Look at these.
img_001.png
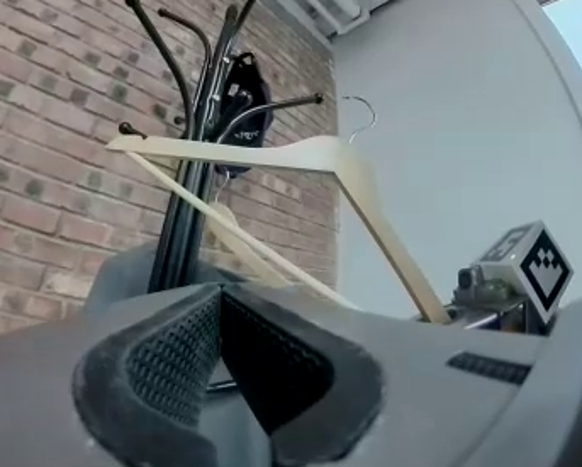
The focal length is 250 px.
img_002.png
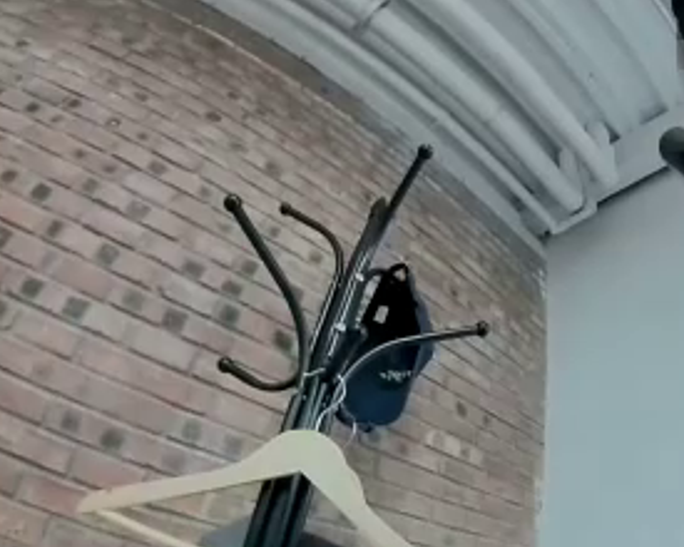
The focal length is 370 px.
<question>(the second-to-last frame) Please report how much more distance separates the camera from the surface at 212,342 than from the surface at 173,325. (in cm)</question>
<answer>2.6</answer>
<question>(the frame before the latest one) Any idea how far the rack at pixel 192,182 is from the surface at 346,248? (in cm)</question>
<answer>99.1</answer>
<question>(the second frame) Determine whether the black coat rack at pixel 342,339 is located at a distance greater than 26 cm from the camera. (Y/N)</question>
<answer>Y</answer>
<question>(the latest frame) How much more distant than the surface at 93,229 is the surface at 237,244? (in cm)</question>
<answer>14.0</answer>
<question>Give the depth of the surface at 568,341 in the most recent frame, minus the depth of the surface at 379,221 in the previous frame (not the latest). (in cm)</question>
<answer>99.2</answer>
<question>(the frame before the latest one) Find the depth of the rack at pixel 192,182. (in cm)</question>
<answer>33.8</answer>
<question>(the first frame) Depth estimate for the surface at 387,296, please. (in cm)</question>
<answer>112.0</answer>
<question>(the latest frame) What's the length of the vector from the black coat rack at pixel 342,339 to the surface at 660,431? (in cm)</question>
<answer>100.6</answer>
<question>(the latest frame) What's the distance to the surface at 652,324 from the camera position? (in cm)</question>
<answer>100.1</answer>
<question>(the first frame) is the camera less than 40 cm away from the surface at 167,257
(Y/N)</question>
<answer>Y</answer>
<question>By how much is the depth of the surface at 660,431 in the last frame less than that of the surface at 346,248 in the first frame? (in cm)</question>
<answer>46.0</answer>
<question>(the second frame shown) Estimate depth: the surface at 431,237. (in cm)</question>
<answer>122.2</answer>
